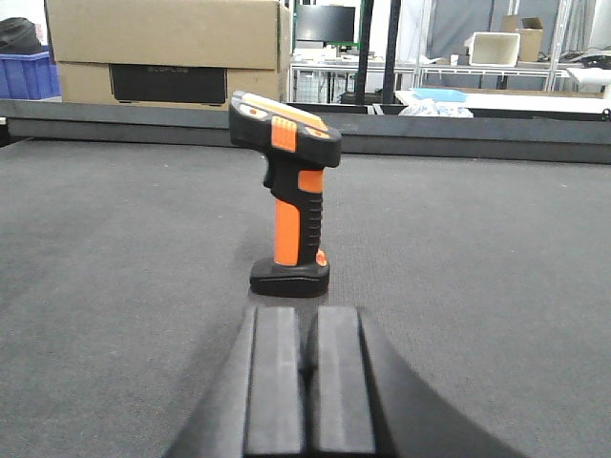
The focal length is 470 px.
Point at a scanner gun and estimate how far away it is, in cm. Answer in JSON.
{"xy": [291, 199], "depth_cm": 41.6}
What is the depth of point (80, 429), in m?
0.290
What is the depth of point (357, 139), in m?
1.023
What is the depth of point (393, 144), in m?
1.019
